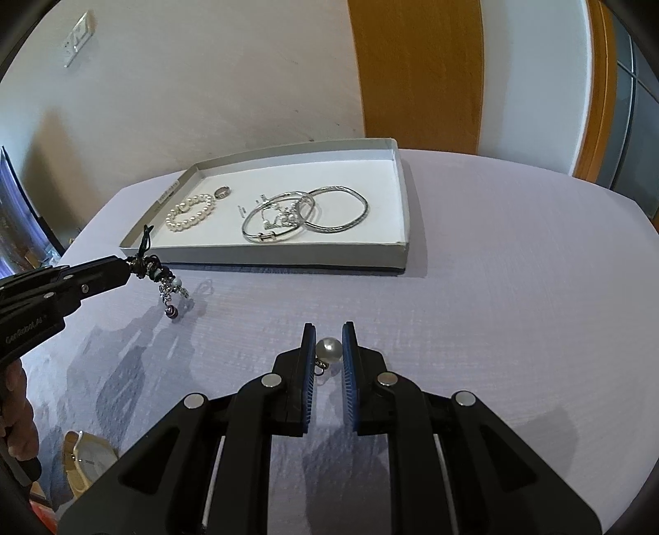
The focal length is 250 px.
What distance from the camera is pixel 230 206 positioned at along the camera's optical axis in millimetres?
271

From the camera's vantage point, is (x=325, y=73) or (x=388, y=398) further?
(x=325, y=73)

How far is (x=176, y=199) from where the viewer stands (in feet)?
1.009

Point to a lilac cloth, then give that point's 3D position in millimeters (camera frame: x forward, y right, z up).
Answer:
[494, 288], at (153, 120, -14)

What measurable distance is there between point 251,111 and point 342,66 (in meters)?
0.157

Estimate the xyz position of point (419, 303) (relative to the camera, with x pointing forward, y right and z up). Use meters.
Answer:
(0.157, 0.060, -0.023)

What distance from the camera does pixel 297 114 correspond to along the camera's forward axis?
0.325 meters

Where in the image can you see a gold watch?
[89,461]

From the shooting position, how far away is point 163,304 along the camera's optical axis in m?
0.189

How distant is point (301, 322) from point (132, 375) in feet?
0.484

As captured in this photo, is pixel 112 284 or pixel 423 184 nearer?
pixel 112 284

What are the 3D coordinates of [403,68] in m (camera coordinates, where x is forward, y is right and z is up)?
(0.230, 0.093, 0.245)

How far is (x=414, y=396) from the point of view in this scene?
65 millimetres

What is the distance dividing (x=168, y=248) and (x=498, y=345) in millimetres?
267

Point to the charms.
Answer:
[170,293]

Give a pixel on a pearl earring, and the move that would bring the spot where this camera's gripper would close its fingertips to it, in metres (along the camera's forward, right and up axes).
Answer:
[328, 350], offset (-0.008, -0.001, -0.004)

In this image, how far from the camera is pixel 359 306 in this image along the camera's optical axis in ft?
0.536

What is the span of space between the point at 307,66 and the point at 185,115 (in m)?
0.239

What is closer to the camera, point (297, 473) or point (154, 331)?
point (297, 473)

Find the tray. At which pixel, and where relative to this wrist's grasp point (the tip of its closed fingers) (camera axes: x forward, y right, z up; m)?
[288, 257], offset (0.052, -0.029, 0.044)

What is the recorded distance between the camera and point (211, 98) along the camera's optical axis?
314mm

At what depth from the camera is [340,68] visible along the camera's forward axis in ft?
0.851
